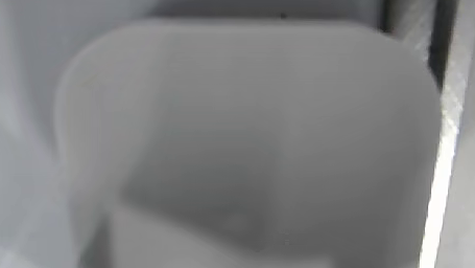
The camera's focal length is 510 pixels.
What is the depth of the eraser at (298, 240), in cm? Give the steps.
Real span: about 6.0 cm
Opposite edges: (79, 240), (421, 240)
Span in pixels = 421 - 79 = 342 px
Depth = focal length * real span / span in pixels = 510 * 6.0 / 342 = 8.9 cm
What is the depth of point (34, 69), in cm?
10.8
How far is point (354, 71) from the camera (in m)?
0.081
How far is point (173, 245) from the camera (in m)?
0.090
